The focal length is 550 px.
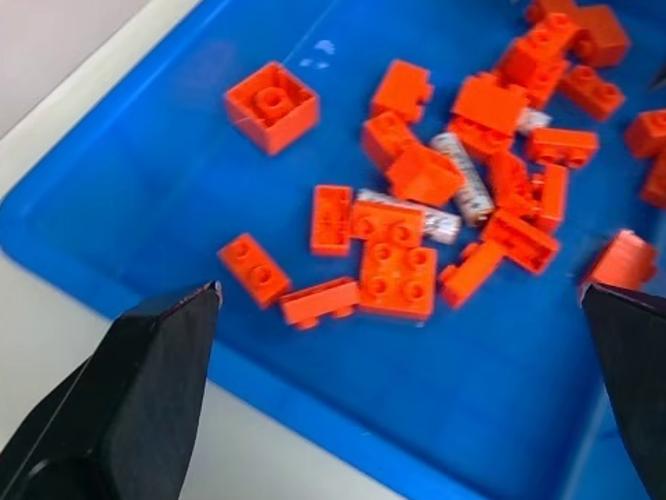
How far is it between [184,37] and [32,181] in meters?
0.080

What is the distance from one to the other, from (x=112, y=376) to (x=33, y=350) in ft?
0.590

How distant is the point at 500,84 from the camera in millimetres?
273

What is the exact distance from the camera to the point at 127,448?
0.207 feet

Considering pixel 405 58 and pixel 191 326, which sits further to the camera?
pixel 405 58

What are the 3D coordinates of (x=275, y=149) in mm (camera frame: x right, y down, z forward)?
(-26, -46, 253)

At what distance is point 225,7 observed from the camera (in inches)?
8.95

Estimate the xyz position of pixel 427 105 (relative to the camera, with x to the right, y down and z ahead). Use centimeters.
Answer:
(4.8, -7.3, 27.7)

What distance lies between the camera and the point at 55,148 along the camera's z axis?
0.622ft

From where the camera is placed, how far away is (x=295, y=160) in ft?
0.849

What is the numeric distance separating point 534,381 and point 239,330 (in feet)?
0.393

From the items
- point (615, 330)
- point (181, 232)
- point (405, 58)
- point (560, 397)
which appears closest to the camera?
point (615, 330)

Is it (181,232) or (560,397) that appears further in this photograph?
(181,232)

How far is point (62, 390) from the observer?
6.6 cm

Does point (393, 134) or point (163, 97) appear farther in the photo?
point (393, 134)

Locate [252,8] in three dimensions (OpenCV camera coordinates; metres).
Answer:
(-0.035, -0.105, 0.243)

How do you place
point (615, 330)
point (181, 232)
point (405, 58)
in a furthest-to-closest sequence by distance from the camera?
1. point (405, 58)
2. point (181, 232)
3. point (615, 330)

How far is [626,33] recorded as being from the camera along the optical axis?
0.302 m

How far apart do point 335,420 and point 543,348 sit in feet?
0.361

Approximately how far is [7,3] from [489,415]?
28.7cm

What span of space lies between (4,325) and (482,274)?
0.642 feet

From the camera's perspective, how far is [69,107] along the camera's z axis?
248 millimetres

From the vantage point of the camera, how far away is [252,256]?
0.225m
